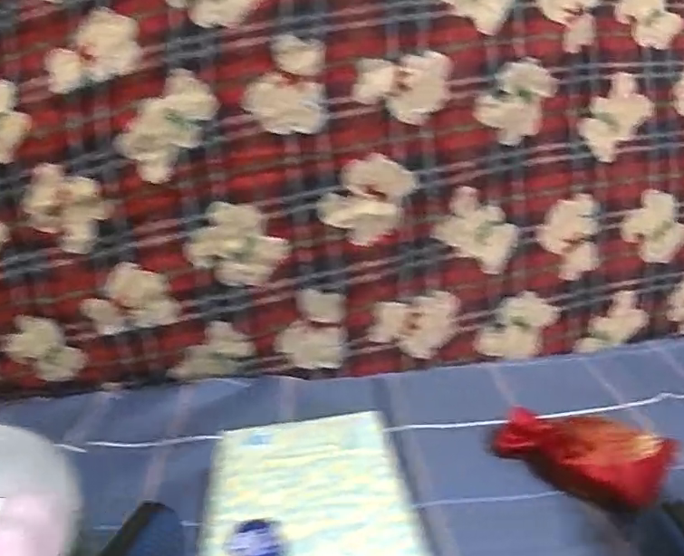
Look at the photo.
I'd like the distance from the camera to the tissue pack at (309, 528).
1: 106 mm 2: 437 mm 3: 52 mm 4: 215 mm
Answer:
4
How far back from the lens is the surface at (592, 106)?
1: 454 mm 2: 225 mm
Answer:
1
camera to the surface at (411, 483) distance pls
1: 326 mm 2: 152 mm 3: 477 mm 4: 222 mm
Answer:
1
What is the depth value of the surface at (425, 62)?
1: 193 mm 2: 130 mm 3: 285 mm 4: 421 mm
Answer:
4
